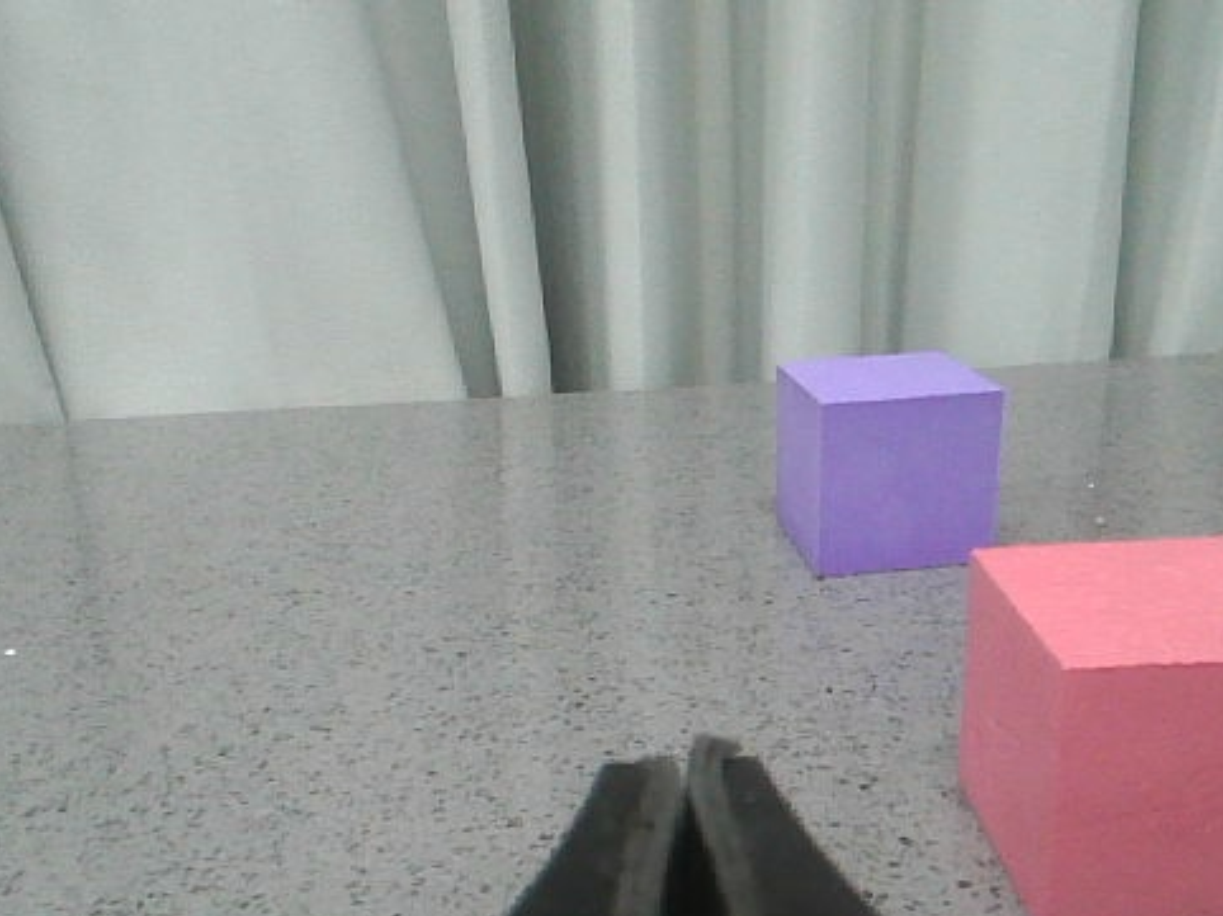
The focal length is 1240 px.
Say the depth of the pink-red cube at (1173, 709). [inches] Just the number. 8.8
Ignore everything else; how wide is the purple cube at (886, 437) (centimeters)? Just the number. 7.8
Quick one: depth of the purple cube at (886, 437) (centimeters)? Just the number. 39.6
